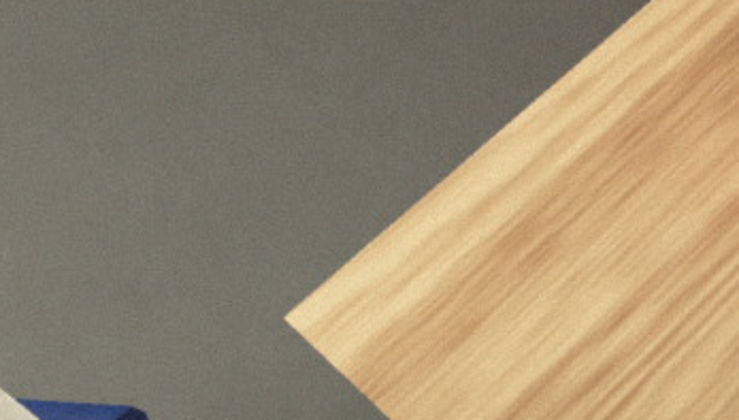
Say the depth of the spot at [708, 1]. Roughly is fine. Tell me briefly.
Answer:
Somewhere near 25 in.
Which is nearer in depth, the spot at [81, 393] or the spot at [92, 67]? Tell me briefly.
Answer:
The spot at [81, 393].
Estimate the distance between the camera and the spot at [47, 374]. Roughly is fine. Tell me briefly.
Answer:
About 23 in from the camera.
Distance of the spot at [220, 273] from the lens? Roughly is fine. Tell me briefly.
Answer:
About 23 in from the camera.
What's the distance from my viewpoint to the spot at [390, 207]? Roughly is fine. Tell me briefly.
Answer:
23 in or so.
